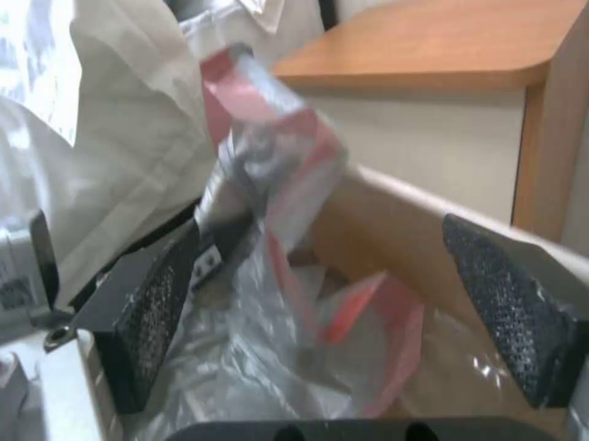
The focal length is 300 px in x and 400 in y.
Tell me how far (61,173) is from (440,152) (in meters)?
0.395

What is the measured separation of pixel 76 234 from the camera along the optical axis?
11.57 inches

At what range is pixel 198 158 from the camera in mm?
377

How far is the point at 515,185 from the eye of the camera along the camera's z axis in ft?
0.977

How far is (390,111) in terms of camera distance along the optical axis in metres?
0.366

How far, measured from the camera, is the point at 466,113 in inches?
11.91

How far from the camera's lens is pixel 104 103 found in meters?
0.287

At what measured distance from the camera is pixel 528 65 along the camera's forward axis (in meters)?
0.253

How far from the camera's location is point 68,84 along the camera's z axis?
227 mm

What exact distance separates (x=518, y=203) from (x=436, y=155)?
9.0cm

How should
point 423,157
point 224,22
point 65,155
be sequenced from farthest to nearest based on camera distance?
point 224,22
point 423,157
point 65,155

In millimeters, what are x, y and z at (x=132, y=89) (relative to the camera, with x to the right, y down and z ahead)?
(-164, -100, 299)

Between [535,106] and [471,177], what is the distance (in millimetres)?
81

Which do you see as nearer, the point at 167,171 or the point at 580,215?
the point at 167,171

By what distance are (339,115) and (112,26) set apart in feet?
0.927

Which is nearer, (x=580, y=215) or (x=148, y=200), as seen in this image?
(x=148, y=200)

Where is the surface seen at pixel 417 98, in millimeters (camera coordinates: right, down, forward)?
(139, -104, 334)
